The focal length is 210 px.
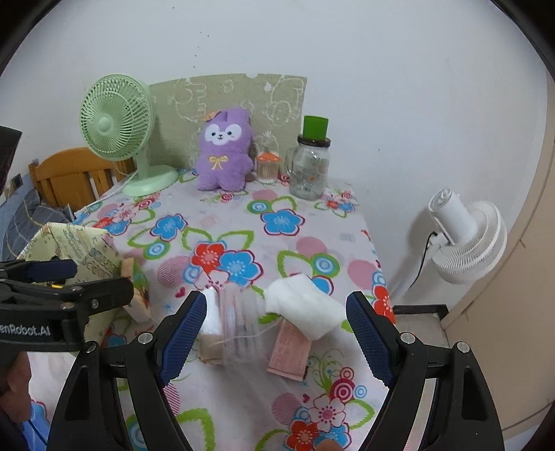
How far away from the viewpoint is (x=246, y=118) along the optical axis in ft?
1.563

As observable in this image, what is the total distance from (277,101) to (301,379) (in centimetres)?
57.4

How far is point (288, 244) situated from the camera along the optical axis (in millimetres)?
360

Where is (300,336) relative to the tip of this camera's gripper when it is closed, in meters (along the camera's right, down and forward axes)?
(0.027, 0.076, 0.096)

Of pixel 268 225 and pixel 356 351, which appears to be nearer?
pixel 356 351

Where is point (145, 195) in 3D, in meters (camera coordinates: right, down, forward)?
(-0.336, -0.108, 0.468)

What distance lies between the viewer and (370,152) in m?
0.526

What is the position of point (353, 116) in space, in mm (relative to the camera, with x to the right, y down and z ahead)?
(205, -320, 471)

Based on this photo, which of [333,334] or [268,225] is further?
[268,225]

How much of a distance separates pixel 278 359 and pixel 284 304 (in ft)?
0.205

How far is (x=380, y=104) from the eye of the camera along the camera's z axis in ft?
1.427

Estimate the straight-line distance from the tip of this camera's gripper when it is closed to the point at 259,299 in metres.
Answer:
0.150

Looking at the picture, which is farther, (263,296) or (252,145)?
(252,145)

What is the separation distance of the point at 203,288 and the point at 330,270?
0.189 m

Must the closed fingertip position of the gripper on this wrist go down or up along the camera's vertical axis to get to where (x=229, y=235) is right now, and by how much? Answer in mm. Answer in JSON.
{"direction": "up", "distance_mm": 41}

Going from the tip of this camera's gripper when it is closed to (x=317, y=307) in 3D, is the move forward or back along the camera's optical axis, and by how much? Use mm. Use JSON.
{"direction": "forward", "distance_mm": 101}

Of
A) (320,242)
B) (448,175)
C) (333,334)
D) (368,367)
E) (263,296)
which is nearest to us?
(368,367)

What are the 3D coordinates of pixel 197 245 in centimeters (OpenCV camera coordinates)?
(-13.2, 1.2, 34.3)

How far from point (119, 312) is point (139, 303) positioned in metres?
0.067

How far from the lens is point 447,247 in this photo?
1.599 ft

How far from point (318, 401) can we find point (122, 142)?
0.561 metres

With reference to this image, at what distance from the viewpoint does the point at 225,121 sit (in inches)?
18.47

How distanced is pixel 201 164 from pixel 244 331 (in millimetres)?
397

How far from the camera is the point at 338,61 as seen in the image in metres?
0.380

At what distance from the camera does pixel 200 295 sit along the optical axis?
10.7 centimetres

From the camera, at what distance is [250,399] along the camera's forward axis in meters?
0.170

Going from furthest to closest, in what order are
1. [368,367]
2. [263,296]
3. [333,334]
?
[263,296] → [333,334] → [368,367]
